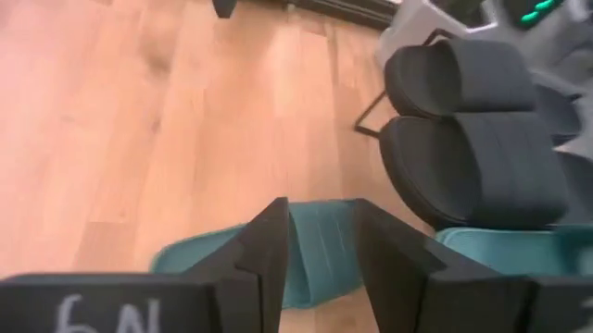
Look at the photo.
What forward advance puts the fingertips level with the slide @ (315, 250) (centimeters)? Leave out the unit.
14.7

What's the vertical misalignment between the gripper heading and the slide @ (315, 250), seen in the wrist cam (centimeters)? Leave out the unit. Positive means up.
-12.4

